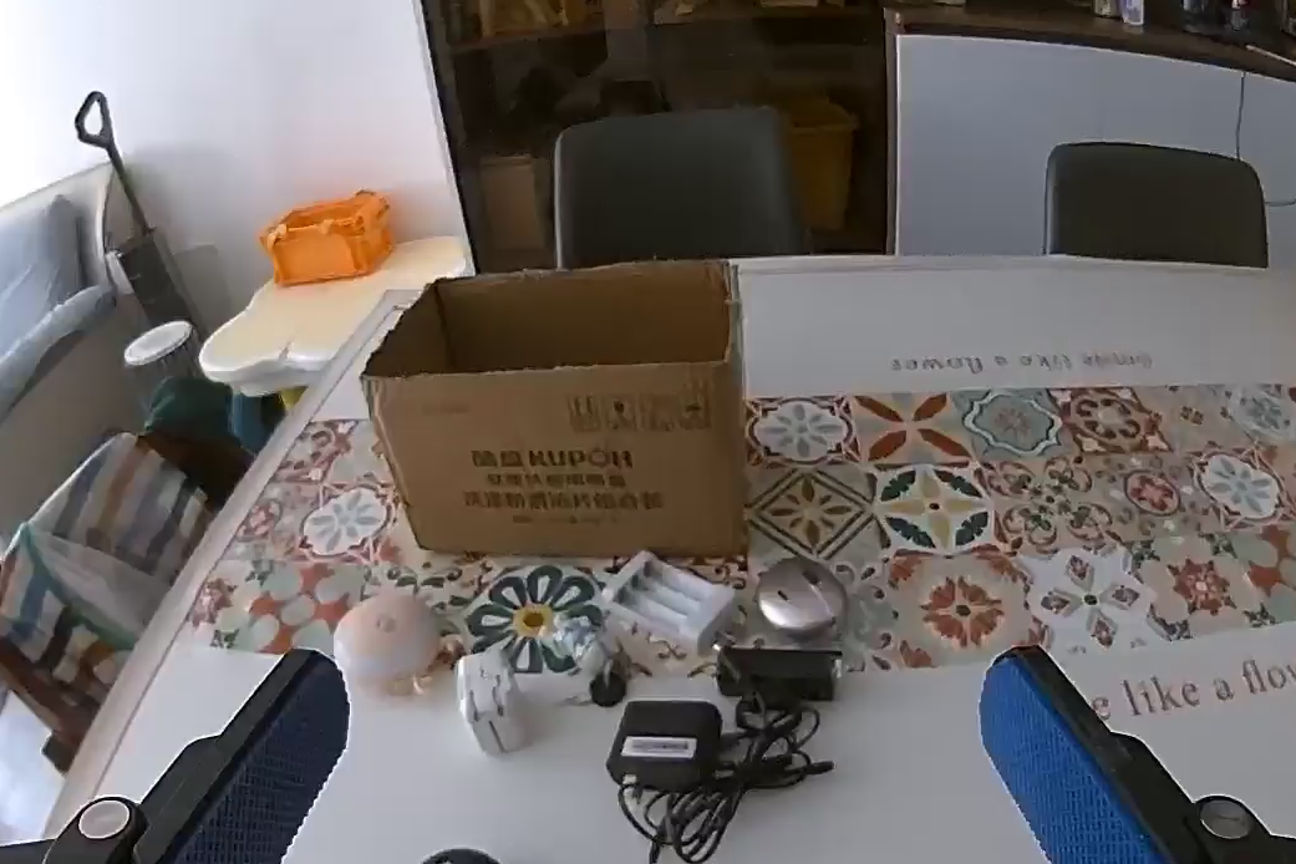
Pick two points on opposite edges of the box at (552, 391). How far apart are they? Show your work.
True size ≈ 20.4 cm
Edges: (549, 272), (557, 555)
Size in the image = √((557 - 549)² + (555 - 272)²) = 283 px
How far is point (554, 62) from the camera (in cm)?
135.0
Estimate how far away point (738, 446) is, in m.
0.458
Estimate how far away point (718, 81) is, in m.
1.388
